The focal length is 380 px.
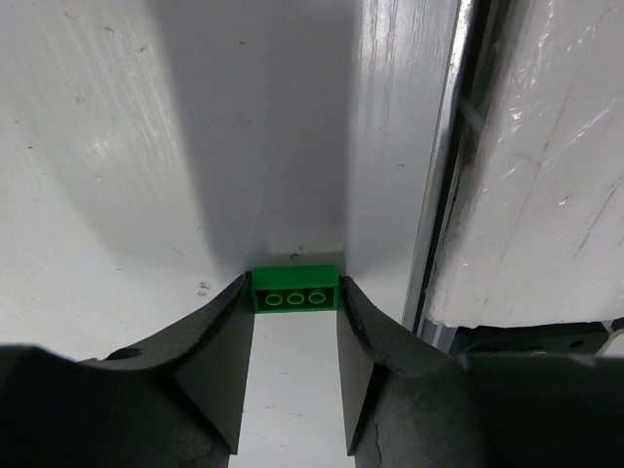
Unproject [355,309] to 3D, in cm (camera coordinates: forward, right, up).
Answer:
(10.5, 1.2, -2.0)

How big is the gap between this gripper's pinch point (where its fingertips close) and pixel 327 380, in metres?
0.090

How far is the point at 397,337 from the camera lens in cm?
8.6

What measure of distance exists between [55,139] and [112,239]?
38mm

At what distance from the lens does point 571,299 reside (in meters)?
0.162

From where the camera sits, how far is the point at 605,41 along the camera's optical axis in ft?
0.298

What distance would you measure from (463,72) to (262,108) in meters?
0.054

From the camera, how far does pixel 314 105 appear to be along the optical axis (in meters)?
0.103

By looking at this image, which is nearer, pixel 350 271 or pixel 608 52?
pixel 608 52

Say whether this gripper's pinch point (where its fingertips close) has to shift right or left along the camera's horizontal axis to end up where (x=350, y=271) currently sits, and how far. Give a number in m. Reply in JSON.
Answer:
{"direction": "right", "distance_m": 0.022}

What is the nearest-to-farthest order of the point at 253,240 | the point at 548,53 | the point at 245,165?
the point at 548,53 → the point at 245,165 → the point at 253,240

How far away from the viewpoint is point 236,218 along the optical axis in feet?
0.421

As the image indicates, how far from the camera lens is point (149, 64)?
93 mm

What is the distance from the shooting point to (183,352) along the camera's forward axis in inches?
2.89

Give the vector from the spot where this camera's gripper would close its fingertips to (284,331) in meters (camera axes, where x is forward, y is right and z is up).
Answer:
(0.027, -0.006, -0.026)

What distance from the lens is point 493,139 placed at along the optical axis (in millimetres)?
109

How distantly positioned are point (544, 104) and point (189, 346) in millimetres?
108

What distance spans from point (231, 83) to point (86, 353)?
0.152 m

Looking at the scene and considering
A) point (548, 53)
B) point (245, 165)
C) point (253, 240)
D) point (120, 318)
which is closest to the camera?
point (548, 53)

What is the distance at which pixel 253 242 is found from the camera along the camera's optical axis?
136mm

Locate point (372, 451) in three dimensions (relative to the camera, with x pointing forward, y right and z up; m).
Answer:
(0.069, 0.011, -0.040)

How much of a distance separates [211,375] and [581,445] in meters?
0.066

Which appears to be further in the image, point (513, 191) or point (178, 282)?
point (178, 282)

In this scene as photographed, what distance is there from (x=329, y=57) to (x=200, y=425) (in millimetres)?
87

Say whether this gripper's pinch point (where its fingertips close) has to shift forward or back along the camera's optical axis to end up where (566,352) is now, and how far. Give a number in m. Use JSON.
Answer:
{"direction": "forward", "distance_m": 0.029}

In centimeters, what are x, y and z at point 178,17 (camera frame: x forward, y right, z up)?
(8.6, -3.0, 5.0)

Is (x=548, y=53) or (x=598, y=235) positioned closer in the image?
(x=548, y=53)
